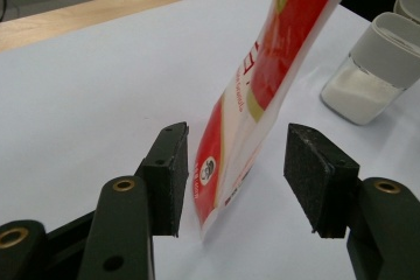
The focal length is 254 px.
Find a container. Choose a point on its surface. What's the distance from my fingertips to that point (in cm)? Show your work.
Where the fingertips would meet: pixel (234, 144), depth ≈ 11.2 cm
Container: pixel (379, 70), depth ≈ 25.8 cm
Ahead = object depth - fingertip depth = 25.8 - 11.2 = 14.6 cm
Right of the fingertips ≈ 16.2 cm
Down from the fingertips ≈ -7.3 cm
Distance = √(ahead² + right² + down²) = √(14.6² + 16.2² + (-7.3)²) = 23.0 cm
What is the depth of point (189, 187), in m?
0.22
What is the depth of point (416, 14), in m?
0.28
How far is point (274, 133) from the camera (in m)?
0.28
